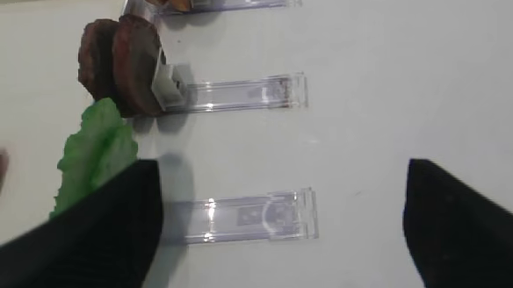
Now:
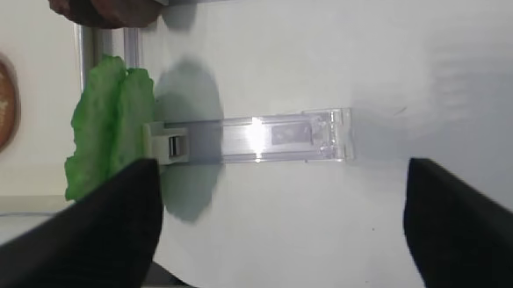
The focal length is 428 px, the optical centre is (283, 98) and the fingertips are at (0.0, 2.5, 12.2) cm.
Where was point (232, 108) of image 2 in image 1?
[203, 194]
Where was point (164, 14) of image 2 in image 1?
[158, 120]
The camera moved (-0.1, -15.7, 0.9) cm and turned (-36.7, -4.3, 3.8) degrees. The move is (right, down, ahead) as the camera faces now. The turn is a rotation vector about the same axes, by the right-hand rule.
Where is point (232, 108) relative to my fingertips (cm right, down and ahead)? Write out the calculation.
Match in image 1: (203, 194)
Lens distortion: small
With the camera's turn undone = (203, 194) rotated by (36.7, 4.3, -3.8) degrees = (230, -88)
Shift in y = -88 - 108 = -196 px
Pixels from centre = -88 - 98 = -186 px
Depth = (focal length × move down - pixels from centre × move ahead) / shift = (428 × (-15.7) - (-186) × 0.9) / (-196) = (-6719.6 - (-167.4)) / (-196) = -6552.2 / (-196) = 33.4 cm
Right of the camera = (x - centre x) × depth / focal length = (232 - 283) × 33.4 / 428 = -4.0 cm
Down from the camera = (y - centre y) × depth / focal length = (108 - 98) × 33.4 / 428 = 0.8 cm
Offset = (right, down, depth) - fingertips = (-4.0, 0.8, 33.4) - (0.0, 2.5, 12.2) = (-4.0, -1.7, 21.2) cm
Is that point where the fingertips would close? no
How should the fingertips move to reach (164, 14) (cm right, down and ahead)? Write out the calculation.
Match in image 1: (158, 120)
Lens distortion: small
With the camera's turn undone = (158, 120) rotated by (36.7, 4.3, -3.8) degrees = (165, -175)
Shift in y = -175 - 14 = -189 px
Pixels from centre = -175 - 98 = -273 px
Depth = (focal length × move down - pixels from centre × move ahead) / shift = (428 × (-15.7) - (-273) × 0.9) / (-189) = (-6719.6 - (-245.7)) / (-189) = -6473.9 / (-189) = 34.3 cm
Right of the camera = (x - centre x) × depth / focal length = (164 - 283) × 34.3 / 428 = -9.5 cm
Down from the camera = (y - centre y) × depth / focal length = (14 - 98) × 34.3 / 428 = -6.7 cm
Offset = (right, down, depth) - fingertips = (-9.5, -6.7, 34.3) - (0.0, 2.5, 12.2) = (-9.5, -9.2, 22.1) cm
Is that point where the fingertips would close? no
